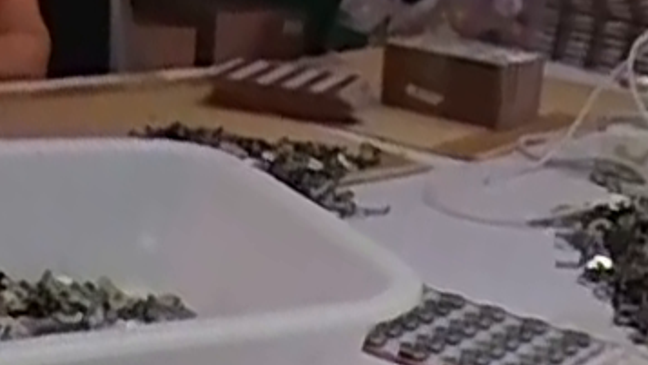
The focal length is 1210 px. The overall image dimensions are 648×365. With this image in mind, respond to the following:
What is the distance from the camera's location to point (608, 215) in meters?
0.982

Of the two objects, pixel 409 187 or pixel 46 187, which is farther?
pixel 409 187

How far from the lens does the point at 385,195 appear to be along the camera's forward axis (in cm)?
102.4

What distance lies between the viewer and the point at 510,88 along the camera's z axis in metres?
1.372

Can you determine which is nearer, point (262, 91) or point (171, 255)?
point (171, 255)

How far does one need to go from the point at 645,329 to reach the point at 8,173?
0.405m

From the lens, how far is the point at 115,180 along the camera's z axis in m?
0.760

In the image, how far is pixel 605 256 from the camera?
2.990 ft

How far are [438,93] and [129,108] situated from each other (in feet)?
1.150

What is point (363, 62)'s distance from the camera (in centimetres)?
141.0

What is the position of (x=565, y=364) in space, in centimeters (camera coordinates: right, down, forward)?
(14.1, 10.6, 69.8)

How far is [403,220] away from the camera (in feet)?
3.375

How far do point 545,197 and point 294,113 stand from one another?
0.295m

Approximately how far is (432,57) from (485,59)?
0.063m

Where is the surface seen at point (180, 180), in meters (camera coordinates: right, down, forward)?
(-0.090, -0.001, 0.780)

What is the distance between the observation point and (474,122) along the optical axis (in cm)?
140.0

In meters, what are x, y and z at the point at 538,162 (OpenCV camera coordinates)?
(0.222, -0.021, 1.245)

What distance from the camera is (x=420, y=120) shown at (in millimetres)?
1349

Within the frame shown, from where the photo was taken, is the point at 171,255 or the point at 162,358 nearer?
the point at 162,358

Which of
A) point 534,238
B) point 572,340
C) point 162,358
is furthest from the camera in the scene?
point 534,238

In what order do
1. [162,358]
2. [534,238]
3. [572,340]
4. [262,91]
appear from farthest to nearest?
[262,91] → [534,238] → [572,340] → [162,358]

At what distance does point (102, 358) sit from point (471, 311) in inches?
13.42

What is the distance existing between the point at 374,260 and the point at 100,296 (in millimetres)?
206
